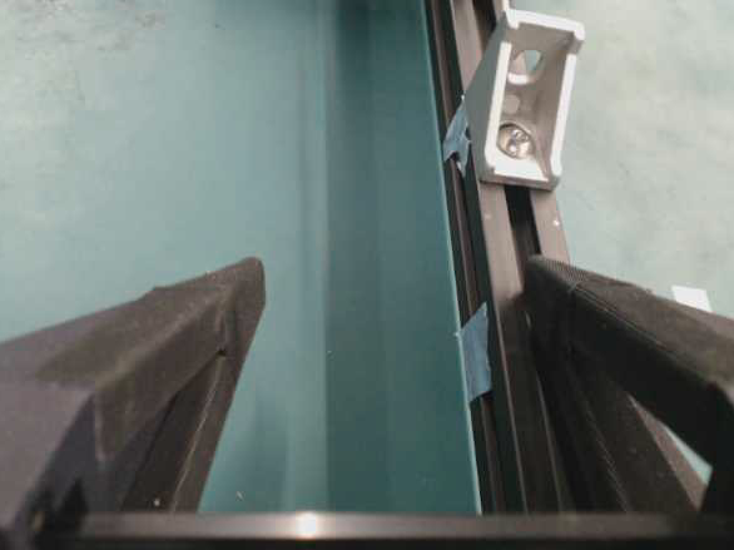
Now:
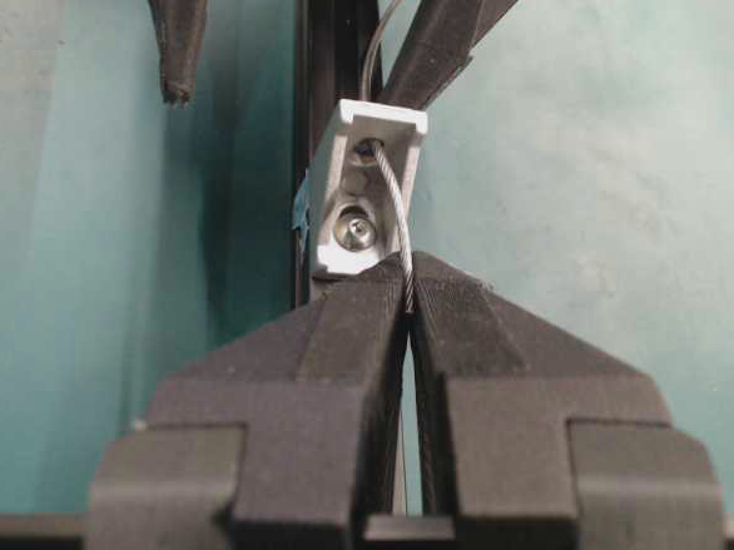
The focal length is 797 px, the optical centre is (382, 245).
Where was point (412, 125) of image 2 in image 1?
[571, 33]
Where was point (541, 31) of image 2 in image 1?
[639, 28]
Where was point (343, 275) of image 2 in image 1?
[510, 177]
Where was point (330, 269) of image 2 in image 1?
[497, 171]
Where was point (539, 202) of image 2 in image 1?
[658, 166]
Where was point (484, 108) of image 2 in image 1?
[596, 87]
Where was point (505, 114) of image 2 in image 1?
[616, 93]
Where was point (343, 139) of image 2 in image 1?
[509, 48]
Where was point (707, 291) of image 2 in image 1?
out of view
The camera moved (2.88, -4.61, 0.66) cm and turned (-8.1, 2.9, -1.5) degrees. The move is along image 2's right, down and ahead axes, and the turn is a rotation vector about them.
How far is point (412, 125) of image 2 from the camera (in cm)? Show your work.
Match in image 1: (571, 33)
Lens distortion: small
With the camera's turn undone = (571, 33) rotated by (8.1, -2.9, 1.5) degrees = (544, -85)
Shift in y = -85 − 125 = -210 px
Pixels from centre = -85 − 245 = -330 px
Depth = (focal length × move down − pixels from centre × move ahead) ÷ shift = (797 × (-4.61) − (-330) × 0.66) ÷ (-210) = (-3674.17 − (-217.8)) ÷ (-210) = -3456.37 ÷ (-210) = 16.5 cm
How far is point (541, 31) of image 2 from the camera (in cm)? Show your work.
Match in image 1: (639, 28)
Lens distortion: small
With the camera's turn undone = (639, 28) rotated by (8.1, -2.9, 1.5) degrees = (614, -88)
Shift in y = -88 − 31 = -119 px
Pixels from centre = -88 − 245 = -333 px
Depth = (focal length × move down − pixels from centre × move ahead) ÷ shift = (797 × (-4.61) − (-333) × 0.66) ÷ (-119) = (-3674.17 − (-219.78)) ÷ (-119) = -3454.39 ÷ (-119) = 29.0 cm
